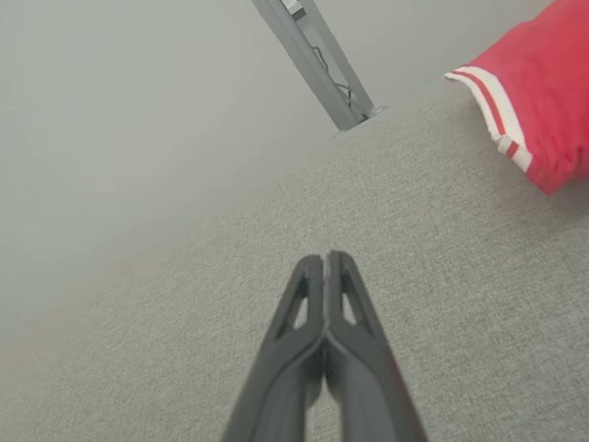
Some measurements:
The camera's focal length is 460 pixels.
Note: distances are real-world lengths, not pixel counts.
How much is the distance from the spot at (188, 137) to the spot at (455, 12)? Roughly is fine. 461 mm or so.
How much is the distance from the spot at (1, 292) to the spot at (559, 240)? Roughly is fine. 1072 mm or so.
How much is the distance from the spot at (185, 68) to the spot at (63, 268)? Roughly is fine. 495 mm or so.
